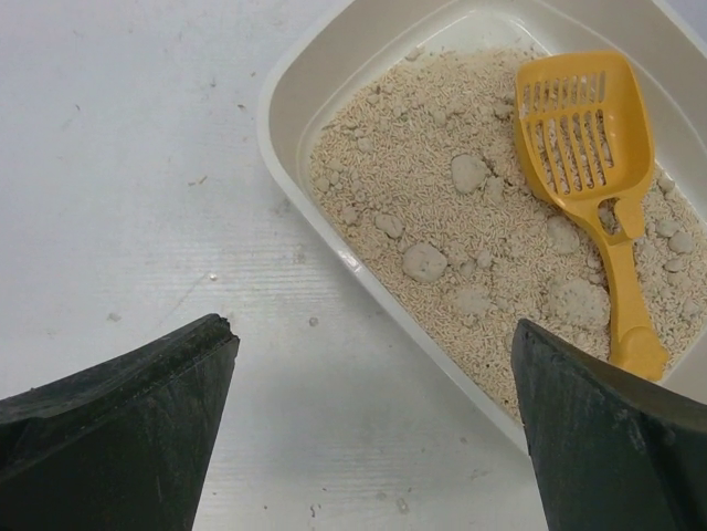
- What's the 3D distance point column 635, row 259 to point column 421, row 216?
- 0.162 metres.
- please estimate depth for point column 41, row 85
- 0.357 metres.
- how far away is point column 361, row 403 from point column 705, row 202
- 0.320 metres.
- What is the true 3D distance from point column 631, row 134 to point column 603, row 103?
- 0.031 metres.
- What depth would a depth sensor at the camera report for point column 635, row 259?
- 0.339 metres.
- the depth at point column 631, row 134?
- 0.348 metres.
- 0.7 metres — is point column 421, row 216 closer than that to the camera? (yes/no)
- Yes.
